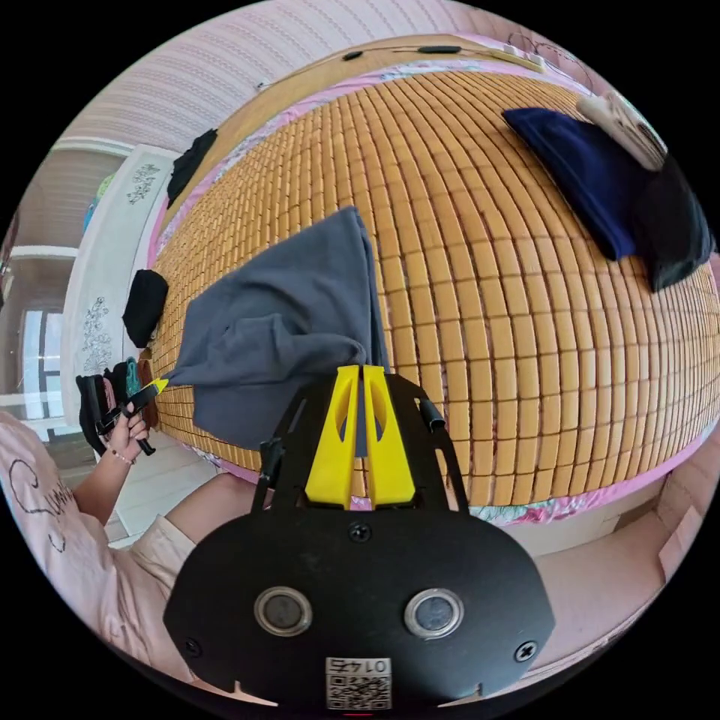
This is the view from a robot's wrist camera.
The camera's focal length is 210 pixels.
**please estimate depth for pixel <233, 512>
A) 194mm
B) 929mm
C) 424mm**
C

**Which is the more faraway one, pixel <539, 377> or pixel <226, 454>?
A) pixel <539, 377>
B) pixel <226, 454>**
B

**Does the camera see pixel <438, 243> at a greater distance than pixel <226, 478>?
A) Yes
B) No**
B

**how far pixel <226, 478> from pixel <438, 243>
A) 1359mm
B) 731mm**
B

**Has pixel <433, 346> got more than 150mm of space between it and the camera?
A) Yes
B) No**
A

